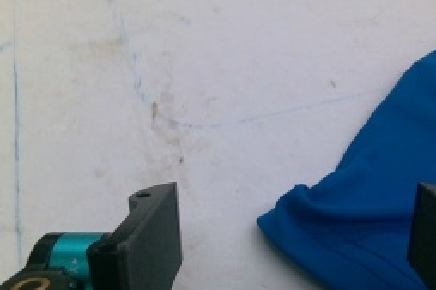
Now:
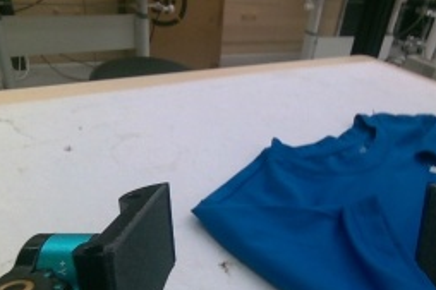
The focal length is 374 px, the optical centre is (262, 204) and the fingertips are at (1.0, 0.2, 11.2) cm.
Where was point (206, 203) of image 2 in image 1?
[421, 65]
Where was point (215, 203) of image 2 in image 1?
[433, 67]
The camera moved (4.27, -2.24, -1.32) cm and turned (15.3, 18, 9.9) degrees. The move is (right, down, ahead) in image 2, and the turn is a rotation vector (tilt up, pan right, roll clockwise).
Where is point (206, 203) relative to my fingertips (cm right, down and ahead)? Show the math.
In image 1: (421, 65)
Lens distortion: small
Without the rotation = (421, 65) rotated by (-15.3, -18, -9.9) degrees = (275, 164)
Disparity in x = 275 − 206 = 69 px
Pixels from centre = 275 − 262 = 13 px
Depth = (focal length × move right − pixels from centre × move ahead) / disparity = (374 × 4.27 − 13 × (-1.32)) / 69 = (1596.98 − (-17.16)) / 69 = 1614.14 / 69 = 23.4 cm
Right of the camera = (x − centre x) × depth / focal length = (206 − 262) × 23.4 / 374 = -3.5 cm
Down from the camera = (y − centre y) × depth / focal length = (203 − 204) × 23.4 / 374 = -0.1 cm
From the fingertips = (right, down, depth) − fingertips = (-3.5, -0.1, 23.4) − (1.0, 0.2, 11.2) = (-4.5, -0.3, 12.2) cm
Between the fingers? no
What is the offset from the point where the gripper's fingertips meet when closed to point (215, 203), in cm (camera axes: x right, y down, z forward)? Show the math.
In image 1: (433, 67)
Lens distortion: small
Without the rotation = (433, 67) rotated by (-15.3, -18, -9.9) degrees = (285, 165)
Disparity in x = 285 − 215 = 70 px
Pixels from centre = 285 − 262 = 23 px
Depth = (focal length × move right − pixels from centre × move ahead) / disparity = (374 × 4.27 − 23 × (-1.32)) / 70 = (1596.98 − (-30.36)) / 70 = 1627.34 / 70 = 23.2 cm
Right of the camera = (x − centre x) × depth / focal length = (215 − 262) × 23.2 / 374 = -2.9 cm
Down from the camera = (y − centre y) × depth / focal length = (203 − 204) × 23.2 / 374 = -0.1 cm
From the fingertips = (right, down, depth) − fingertips = (-2.9, -0.1, 23.2) − (1.0, 0.2, 11.2) = (-3.9, -0.3, 12.0) cm
Between the fingers? no
